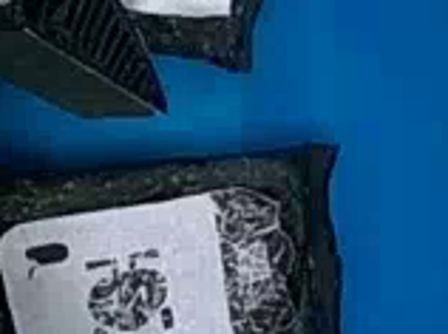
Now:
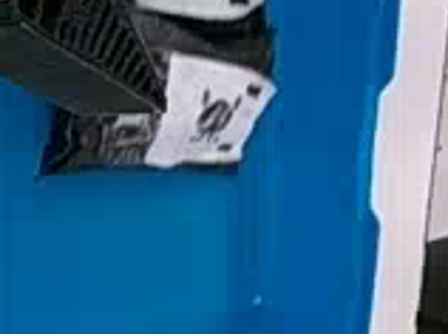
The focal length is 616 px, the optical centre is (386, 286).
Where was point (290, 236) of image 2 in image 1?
[355, 190]
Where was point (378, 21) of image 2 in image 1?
out of view
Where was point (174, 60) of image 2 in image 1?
out of view
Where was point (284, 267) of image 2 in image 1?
[348, 244]
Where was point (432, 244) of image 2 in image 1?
out of view
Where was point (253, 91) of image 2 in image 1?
out of view
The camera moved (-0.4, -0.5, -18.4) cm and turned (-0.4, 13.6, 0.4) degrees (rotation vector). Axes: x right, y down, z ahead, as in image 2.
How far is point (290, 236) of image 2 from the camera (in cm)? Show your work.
Match in image 1: (355, 190)
Lens distortion: small
With the camera's turn undone = (355, 190) rotated by (0.4, -13.6, -0.4) degrees = (203, 182)
Disparity in x = 203 - 290 = -87 px
Pixels from centre = 203 - 386 = -183 px
Depth = (focal length * move right - pixels from centre * move ahead) / disparity = (616 * (-0.4) - (-183) * (-18.4)) / (-87) = (-246.4 - 3367.2) / (-87) = -3613.6 / (-87) = 41.5 cm
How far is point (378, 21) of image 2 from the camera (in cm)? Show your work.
Match in image 1: out of view, so can't triangulate
Estimated depth ~ 35.7 cm
